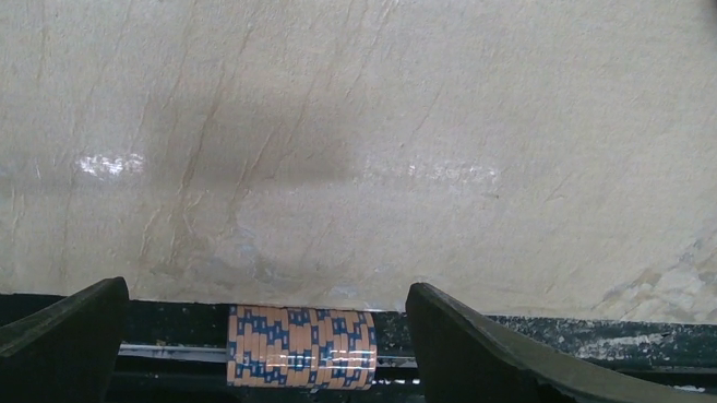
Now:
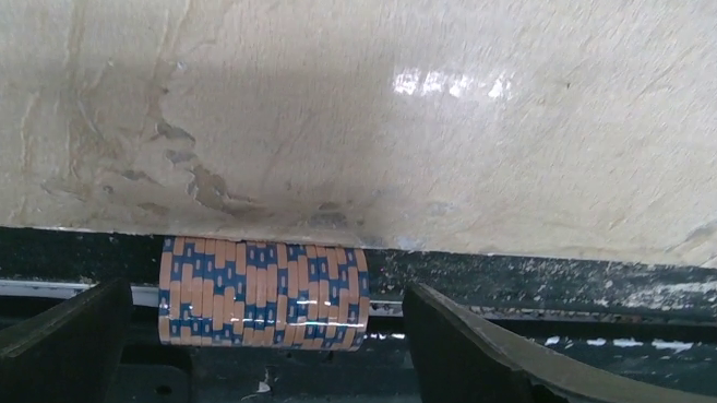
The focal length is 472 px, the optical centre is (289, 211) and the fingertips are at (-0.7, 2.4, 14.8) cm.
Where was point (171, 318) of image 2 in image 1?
[237, 362]
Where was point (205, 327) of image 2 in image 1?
[260, 369]
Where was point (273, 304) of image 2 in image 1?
[308, 351]
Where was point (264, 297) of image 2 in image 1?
[302, 346]
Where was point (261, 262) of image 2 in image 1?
[299, 321]
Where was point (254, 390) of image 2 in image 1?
out of view
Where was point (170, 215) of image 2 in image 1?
[235, 289]
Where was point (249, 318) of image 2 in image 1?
[291, 362]
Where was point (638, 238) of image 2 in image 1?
[568, 299]
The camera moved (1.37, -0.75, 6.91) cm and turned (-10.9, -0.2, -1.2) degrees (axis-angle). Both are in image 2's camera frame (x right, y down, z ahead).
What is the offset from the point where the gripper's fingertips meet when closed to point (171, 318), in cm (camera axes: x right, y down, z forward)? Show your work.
Same point in image 1: (237, 362)
Lens distortion: small
Without the rotation = (237, 362) rotated by (10.9, 0.2, 1.2) degrees = (239, 267)
Parallax in x = 239 - 171 = 68 px
Pixels from centre = 239 - 289 = -50 px
Depth = (focal length × move right - pixels from centre × move ahead) / parallax = (472 × 1.37 - (-50) × 6.91) / 68 = (646.64 - (-345.5)) / 68 = 992.14 / 68 = 14.6 cm
Right of the camera = (x - centre x) × depth / focal length = (171 - 289) × 14.6 / 472 = -3.6 cm
Down from the camera = (y - centre y) × depth / focal length = (318 - 211) × 14.6 / 472 = 3.3 cm
Offset = (right, down, depth) - fingertips = (-3.6, 3.3, 14.6) - (-0.7, 2.4, 14.8) = (-2.9, 0.9, -0.2) cm
Between the fingers? maybe
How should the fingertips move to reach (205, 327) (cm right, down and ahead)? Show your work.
Same point in image 1: (260, 369)
Lens distortion: small
Without the rotation = (260, 369) rotated by (10.9, 0.2, 1.2) degrees = (261, 273)
Parallax in x = 261 - 205 = 56 px
Pixels from centre = 261 - 289 = -28 px
Depth = (focal length × move right - pixels from centre × move ahead) / parallax = (472 × 1.37 - (-28) × 6.91) / 56 = (646.64 - (-193.48)) / 56 = 840.12 / 56 = 15.0 cm
Right of the camera = (x - centre x) × depth / focal length = (205 - 289) × 15.0 / 472 = -2.7 cm
Down from the camera = (y - centre y) × depth / focal length = (327 - 211) × 15.0 / 472 = 3.7 cm
Offset = (right, down, depth) - fingertips = (-2.7, 3.7, 15.0) - (-0.7, 2.4, 14.8) = (-2.0, 1.3, 0.2) cm
Between the fingers? yes
